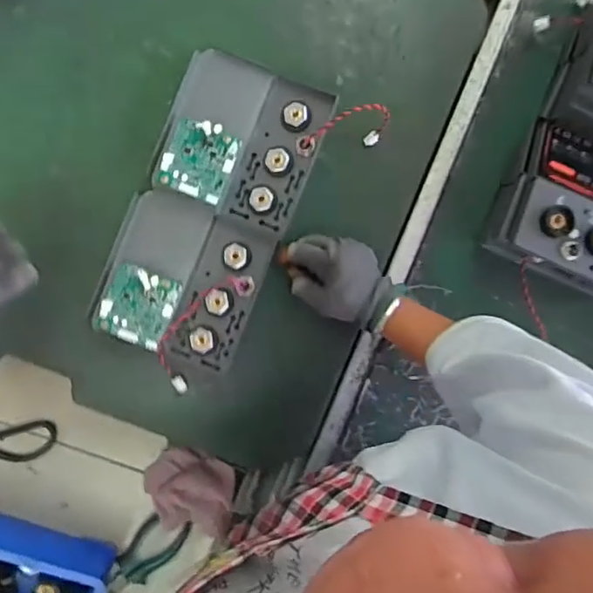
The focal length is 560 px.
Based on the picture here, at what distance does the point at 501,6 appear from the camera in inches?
24.56

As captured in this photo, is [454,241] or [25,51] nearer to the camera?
[25,51]

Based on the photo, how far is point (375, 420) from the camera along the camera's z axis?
0.627 meters

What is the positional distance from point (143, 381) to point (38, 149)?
258 mm

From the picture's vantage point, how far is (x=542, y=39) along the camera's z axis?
633mm

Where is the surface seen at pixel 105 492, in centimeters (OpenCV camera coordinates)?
(-23.0, 23.7, 68.1)

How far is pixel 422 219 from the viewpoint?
0.622 meters

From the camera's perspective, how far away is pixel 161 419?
0.611 metres

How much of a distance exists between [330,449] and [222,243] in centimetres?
25.5

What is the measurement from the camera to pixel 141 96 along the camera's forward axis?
1.876 ft

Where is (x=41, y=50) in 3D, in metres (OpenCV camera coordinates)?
(-0.251, -0.242, 0.553)

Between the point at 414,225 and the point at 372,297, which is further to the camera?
the point at 414,225

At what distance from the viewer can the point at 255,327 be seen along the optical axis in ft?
1.920

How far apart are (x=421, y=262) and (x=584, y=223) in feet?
0.544

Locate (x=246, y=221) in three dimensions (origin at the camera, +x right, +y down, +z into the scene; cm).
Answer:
(-5.2, -7.7, 57.9)

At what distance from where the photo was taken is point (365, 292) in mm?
556

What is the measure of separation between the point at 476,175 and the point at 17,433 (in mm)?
606

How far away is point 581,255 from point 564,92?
0.181 m

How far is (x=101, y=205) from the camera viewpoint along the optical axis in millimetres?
585

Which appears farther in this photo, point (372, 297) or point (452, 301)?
point (452, 301)

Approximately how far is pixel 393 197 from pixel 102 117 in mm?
315
